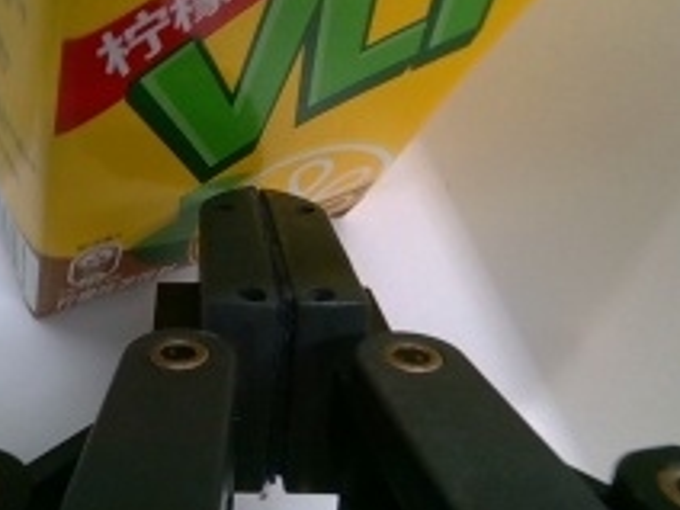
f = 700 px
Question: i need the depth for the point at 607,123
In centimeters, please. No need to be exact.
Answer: 12 cm

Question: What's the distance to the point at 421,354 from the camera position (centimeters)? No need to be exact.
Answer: 7 cm

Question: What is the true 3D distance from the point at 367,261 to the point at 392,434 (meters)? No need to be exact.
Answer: 0.08 m

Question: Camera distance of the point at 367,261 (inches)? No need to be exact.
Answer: 5 in

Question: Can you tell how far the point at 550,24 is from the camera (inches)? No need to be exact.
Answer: 5 in

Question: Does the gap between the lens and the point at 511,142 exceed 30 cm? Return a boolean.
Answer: false

